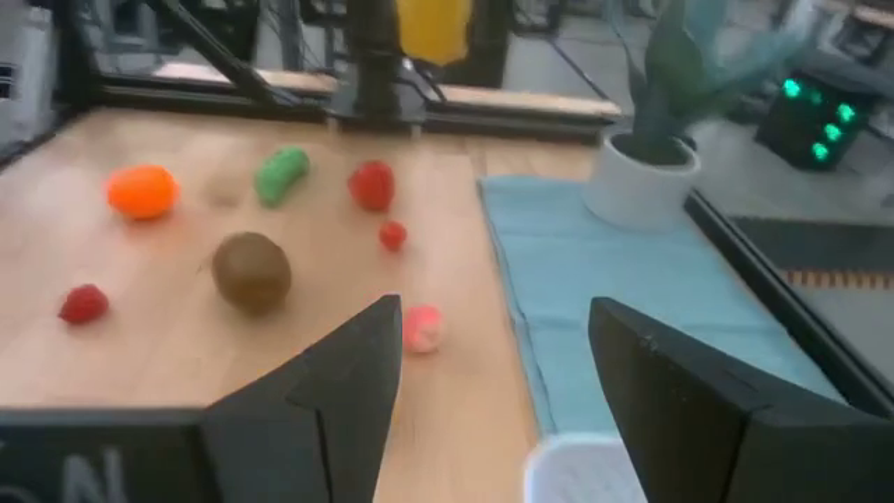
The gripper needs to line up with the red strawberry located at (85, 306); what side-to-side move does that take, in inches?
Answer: 9.9 in to the left
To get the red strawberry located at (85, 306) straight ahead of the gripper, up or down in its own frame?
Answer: down
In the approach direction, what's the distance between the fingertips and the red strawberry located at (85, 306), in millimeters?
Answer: ~172 mm
